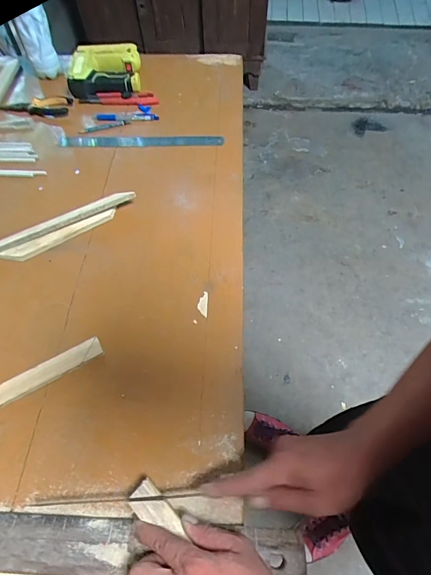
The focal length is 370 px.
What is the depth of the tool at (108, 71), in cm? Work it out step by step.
Edges: (67, 70), (140, 70)
Real size across the line of sight ≈ 16.0 cm
Size in pixels = 140 − 67 = 73 px
Depth = focal length × real size / size in pixels = 370 × 16.0 / 73 = 81.1 cm
